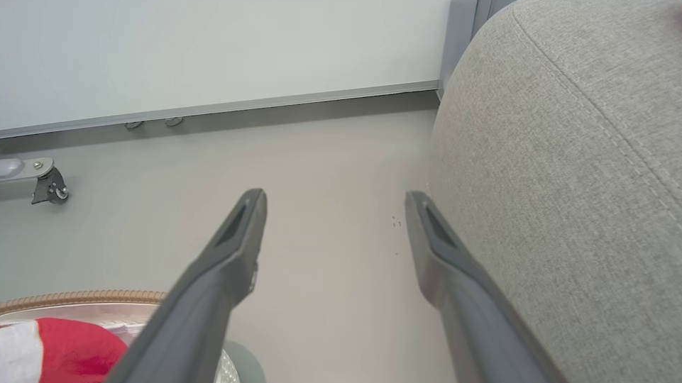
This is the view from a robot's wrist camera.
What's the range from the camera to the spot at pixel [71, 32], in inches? ~20.0 in
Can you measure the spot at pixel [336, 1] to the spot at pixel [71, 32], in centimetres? ~42.6 cm
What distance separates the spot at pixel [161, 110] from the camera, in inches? ~25.1 in
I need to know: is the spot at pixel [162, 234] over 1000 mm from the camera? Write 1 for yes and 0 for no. 0
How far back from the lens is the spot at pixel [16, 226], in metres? ~0.585 m
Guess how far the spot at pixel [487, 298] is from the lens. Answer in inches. ~2.9 in
